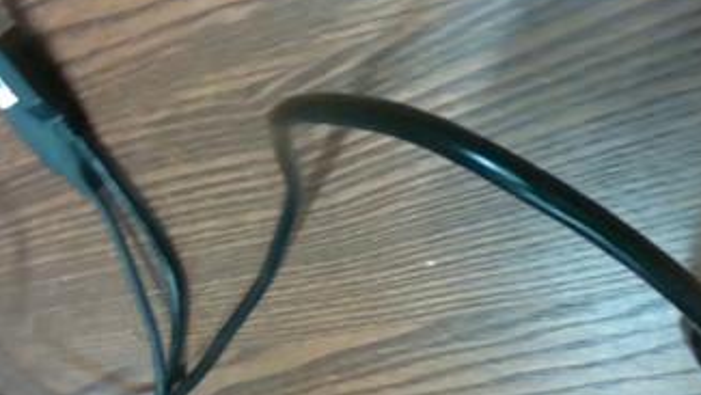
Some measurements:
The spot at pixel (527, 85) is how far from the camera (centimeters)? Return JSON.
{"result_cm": 17.7}
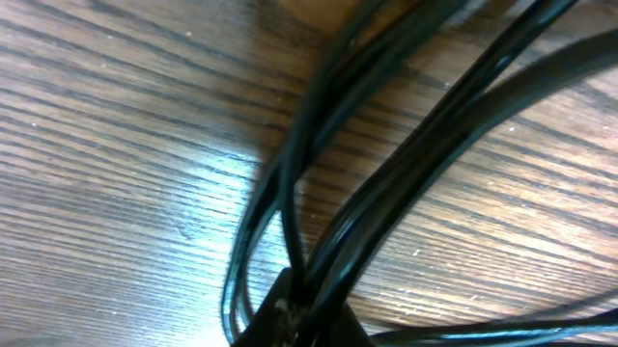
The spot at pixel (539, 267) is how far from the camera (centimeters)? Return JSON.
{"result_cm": 10.6}
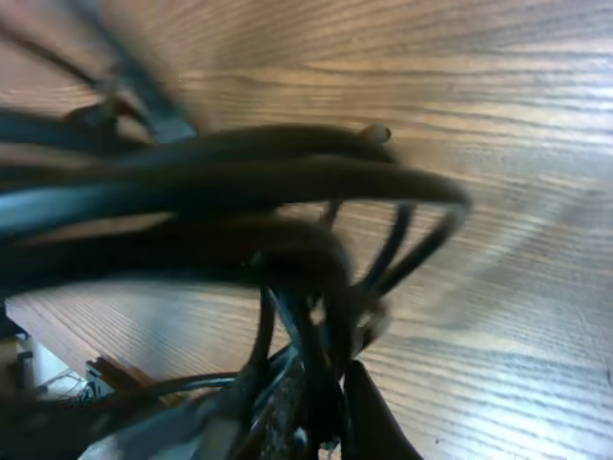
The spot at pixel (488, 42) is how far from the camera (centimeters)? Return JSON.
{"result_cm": 22.3}
